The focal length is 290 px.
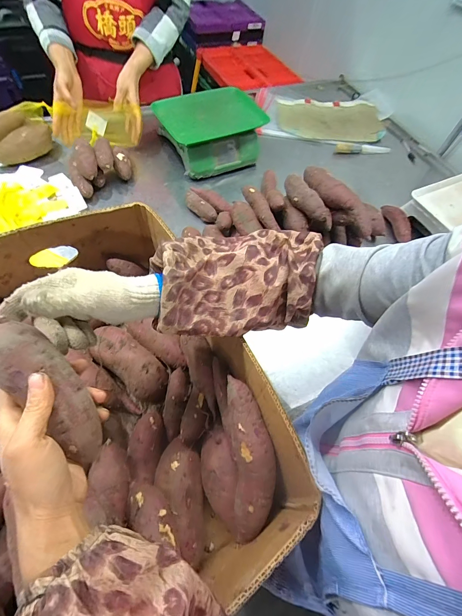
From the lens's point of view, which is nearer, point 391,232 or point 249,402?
point 249,402

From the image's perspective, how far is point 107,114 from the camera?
0.817m

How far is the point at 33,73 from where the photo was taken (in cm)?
176.5

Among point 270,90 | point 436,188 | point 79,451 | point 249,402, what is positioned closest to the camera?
point 79,451

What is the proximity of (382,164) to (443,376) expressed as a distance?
1002 mm

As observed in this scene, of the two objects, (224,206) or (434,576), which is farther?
(224,206)

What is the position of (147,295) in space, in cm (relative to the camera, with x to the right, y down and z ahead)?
(-9.0, -1.3, 31.4)

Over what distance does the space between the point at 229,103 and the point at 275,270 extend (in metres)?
0.783

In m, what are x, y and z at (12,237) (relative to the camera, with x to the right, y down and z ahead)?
(-0.332, -0.107, 0.441)

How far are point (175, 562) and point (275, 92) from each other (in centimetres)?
131.1

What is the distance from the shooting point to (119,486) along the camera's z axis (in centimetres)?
37.7

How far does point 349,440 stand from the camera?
28.6 centimetres

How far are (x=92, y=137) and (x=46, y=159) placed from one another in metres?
0.147

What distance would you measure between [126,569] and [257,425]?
199 mm

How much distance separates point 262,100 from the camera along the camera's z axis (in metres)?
1.084

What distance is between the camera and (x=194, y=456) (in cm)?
42.8

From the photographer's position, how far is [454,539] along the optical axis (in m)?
0.169

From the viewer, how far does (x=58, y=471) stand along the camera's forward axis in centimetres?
21.2

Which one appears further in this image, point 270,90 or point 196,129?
point 270,90

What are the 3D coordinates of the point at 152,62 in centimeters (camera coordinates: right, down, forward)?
(-22.7, -70.7, 83.5)

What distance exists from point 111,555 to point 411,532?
0.673ft

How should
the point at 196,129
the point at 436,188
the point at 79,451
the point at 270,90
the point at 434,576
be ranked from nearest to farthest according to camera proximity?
the point at 434,576 → the point at 79,451 → the point at 436,188 → the point at 196,129 → the point at 270,90

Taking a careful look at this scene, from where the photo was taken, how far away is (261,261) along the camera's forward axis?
360mm
